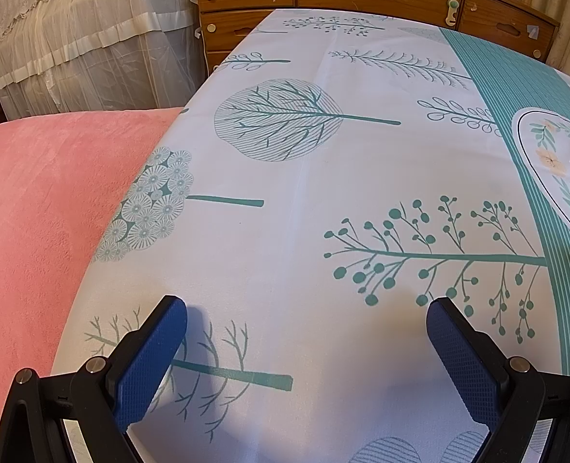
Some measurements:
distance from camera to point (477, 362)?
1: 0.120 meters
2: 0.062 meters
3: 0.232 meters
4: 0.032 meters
2
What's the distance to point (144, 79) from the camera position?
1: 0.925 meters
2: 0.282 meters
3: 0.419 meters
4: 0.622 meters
1
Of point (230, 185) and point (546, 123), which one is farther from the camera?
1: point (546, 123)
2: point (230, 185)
1
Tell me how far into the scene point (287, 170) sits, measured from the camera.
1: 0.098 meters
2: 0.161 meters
2
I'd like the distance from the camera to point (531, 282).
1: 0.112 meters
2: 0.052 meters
1
